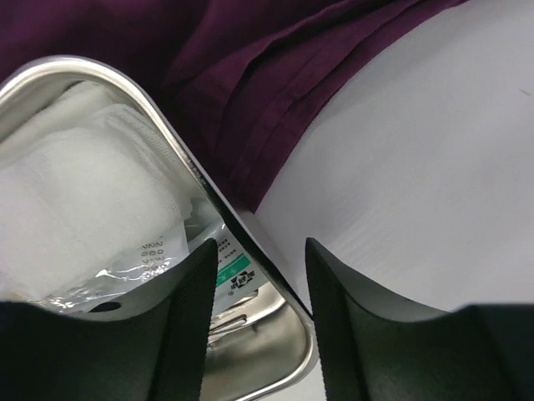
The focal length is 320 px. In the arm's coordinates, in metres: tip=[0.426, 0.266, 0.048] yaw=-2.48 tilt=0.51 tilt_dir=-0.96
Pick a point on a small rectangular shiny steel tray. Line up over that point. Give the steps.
Small rectangular shiny steel tray: at (262, 350)
Going straight down, the gripper lands at: (260, 225)
Error right in the image ~ 0.001 m
Error up in the image ~ -0.070 m
Image right, in the arm's axes = (cos(yaw), sin(yaw)) = (cos(-2.48), sin(-2.48)) = (-0.789, -0.614)
Image up, in the arm's axes = (-sin(yaw), cos(yaw)) = (0.614, -0.789)
Move = error right * image right + error up * image up = 0.001 * (-0.789, -0.614) + (-0.070) * (0.614, -0.789) = (-0.044, 0.055) m
Goal = tip + move = (0.426, 0.266) + (-0.044, 0.055) = (0.382, 0.321) m
Length of the move = sqrt((-0.044)**2 + 0.055**2) = 0.070 m
Lined up before the move (within 0.02 m)? 0.070 >= 0.02, so no
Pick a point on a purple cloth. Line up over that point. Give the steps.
Purple cloth: at (239, 73)
Going straight down, the gripper lands at: (260, 225)
Error right in the image ~ -0.008 m
Error up in the image ~ 0.074 m
Image right, in the arm's axes = (cos(yaw), sin(yaw)) = (cos(-2.48), sin(-2.48)) = (-0.789, -0.614)
Image up, in the arm's axes = (-sin(yaw), cos(yaw)) = (0.614, -0.789)
Move = error right * image right + error up * image up = -0.008 * (-0.789, -0.614) + 0.074 * (0.614, -0.789) = (0.052, -0.053) m
Goal = tip + move = (0.426, 0.266) + (0.052, -0.053) = (0.478, 0.213) m
Length of the move = sqrt(0.052**2 + (-0.053)**2) = 0.074 m
Lined up before the move (within 0.02 m)? 0.074 >= 0.02, so no
